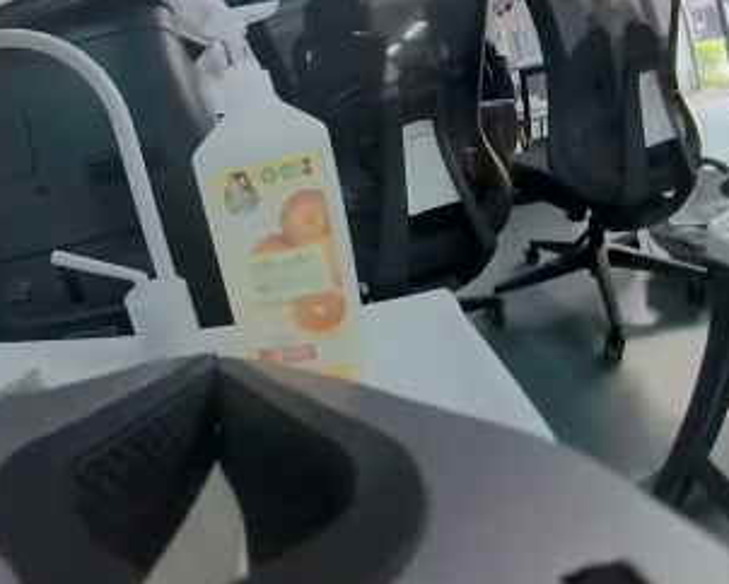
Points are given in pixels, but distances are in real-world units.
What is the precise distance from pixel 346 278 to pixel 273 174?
0.290ft

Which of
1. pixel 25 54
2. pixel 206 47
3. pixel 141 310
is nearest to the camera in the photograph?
pixel 141 310

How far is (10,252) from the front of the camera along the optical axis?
1.326 feet

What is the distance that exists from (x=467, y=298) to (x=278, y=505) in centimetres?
113.9

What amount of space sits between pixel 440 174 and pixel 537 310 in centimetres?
71.3

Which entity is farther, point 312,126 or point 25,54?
point 25,54

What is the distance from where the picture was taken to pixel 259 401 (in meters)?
0.09

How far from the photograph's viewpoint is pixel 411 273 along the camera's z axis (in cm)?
71.5

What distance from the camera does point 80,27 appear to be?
316 millimetres

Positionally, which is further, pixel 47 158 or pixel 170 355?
pixel 47 158

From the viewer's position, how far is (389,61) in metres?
0.56

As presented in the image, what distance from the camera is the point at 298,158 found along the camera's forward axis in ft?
0.72

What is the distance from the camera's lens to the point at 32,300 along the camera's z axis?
1.455 ft

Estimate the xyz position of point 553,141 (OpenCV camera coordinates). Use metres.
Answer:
(0.469, -0.323, 0.838)

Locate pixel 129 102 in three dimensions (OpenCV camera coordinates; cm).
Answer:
(-32.6, -26.3, 39.4)

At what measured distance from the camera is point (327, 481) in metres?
0.08

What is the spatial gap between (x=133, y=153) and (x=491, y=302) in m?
1.10

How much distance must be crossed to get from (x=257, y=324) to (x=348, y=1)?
540 millimetres

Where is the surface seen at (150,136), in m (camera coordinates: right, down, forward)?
(-0.301, -0.218, 0.428)

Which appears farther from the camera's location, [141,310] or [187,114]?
[187,114]

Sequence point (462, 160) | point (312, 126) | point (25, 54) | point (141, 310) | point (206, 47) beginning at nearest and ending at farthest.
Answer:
point (312, 126), point (141, 310), point (25, 54), point (206, 47), point (462, 160)

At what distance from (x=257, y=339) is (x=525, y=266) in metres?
1.43

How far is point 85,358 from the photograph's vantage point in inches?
13.36
